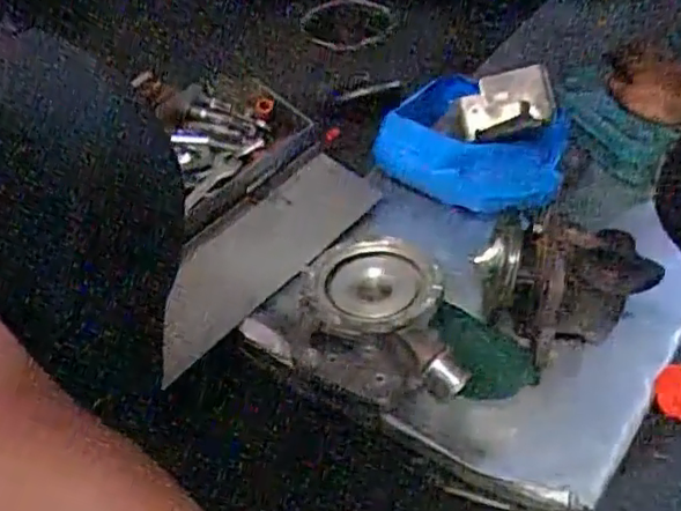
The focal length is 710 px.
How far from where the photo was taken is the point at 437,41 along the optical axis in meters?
0.750

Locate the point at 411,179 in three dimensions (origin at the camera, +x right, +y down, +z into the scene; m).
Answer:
(0.086, -0.092, 0.863)

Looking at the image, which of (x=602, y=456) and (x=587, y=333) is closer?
(x=602, y=456)

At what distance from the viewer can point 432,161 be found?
82.9 cm

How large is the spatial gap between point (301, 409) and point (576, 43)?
1.480 ft

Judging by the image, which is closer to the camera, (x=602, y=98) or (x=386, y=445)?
(x=386, y=445)

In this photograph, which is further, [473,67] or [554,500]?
[473,67]

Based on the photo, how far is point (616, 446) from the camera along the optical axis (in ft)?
2.047

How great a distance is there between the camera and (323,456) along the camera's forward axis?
1.974 feet

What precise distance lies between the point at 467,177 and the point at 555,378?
26.2 cm

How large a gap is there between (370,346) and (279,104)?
13.87 inches

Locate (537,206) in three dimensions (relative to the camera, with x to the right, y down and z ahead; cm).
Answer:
(22.6, -5.7, 82.3)

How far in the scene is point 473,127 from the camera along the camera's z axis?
0.908 meters

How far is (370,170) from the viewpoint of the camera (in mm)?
870

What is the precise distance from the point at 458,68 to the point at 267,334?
363 mm

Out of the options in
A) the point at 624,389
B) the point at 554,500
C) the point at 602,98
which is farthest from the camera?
the point at 602,98

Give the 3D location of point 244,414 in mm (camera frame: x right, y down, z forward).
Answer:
(-85, 140, 618)

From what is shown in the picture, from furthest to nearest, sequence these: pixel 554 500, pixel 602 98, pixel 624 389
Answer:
1. pixel 602 98
2. pixel 624 389
3. pixel 554 500

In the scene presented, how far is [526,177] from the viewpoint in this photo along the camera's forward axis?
804 mm

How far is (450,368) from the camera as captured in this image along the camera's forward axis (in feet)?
2.123

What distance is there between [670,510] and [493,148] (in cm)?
40.1

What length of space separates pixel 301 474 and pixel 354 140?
0.416 meters

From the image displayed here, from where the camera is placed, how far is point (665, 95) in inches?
32.51
